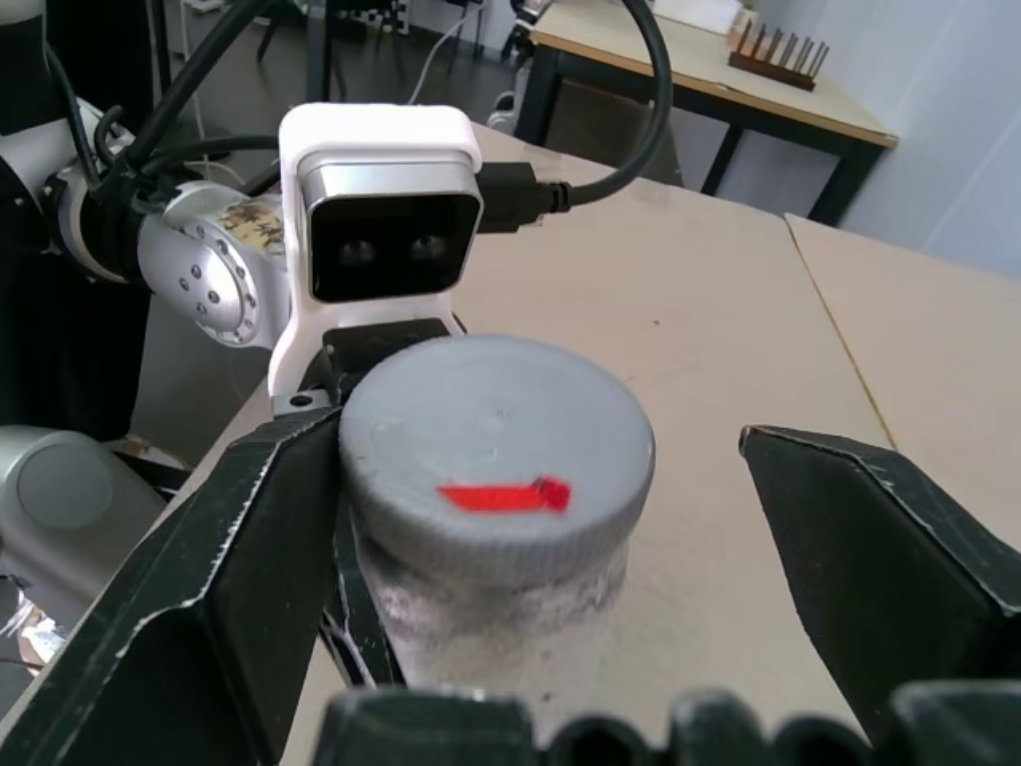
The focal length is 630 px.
- Do you know how wide the grey lid is? In mm, please. Roughly is fine. Answer in JSON.
- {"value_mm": 46}
- How far does the camera sit from the grey lid? In mm, please. Roughly is fine. Answer in JSON.
- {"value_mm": 101}
- Tell me the distance between the camera and the jar. In mm, please. Roughly is fine. Answer in JSON.
- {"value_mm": 93}
